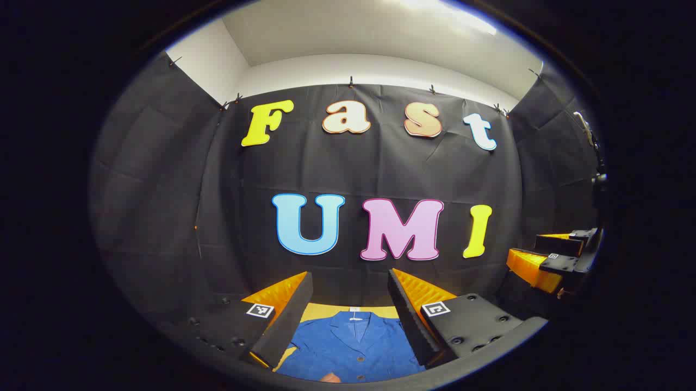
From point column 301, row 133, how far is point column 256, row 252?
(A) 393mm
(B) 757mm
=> (B)
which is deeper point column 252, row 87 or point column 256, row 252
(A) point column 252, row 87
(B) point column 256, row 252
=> (A)
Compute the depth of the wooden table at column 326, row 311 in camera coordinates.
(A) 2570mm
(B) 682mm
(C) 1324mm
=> (B)
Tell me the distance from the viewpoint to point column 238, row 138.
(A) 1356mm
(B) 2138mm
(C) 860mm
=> (C)
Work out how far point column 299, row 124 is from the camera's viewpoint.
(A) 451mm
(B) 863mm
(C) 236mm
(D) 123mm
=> (B)
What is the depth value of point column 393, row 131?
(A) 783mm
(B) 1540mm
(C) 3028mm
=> (A)
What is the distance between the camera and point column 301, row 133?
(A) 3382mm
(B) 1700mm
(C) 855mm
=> (C)
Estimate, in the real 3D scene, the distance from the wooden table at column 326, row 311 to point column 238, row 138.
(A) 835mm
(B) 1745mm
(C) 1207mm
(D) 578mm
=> (C)
